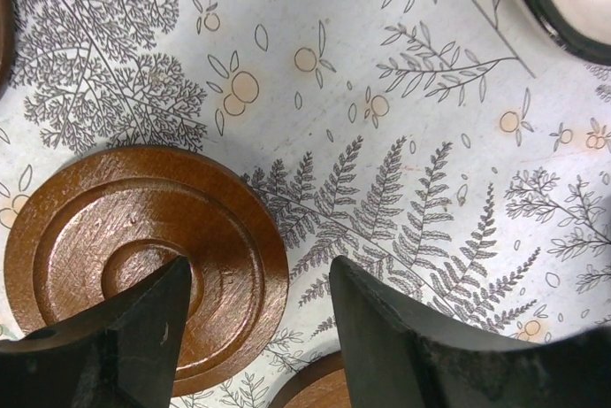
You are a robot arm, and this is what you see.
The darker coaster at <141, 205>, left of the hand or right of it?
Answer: Left.
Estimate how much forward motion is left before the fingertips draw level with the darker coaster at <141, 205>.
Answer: Around 12 millimetres.
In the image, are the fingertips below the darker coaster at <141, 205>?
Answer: Yes.
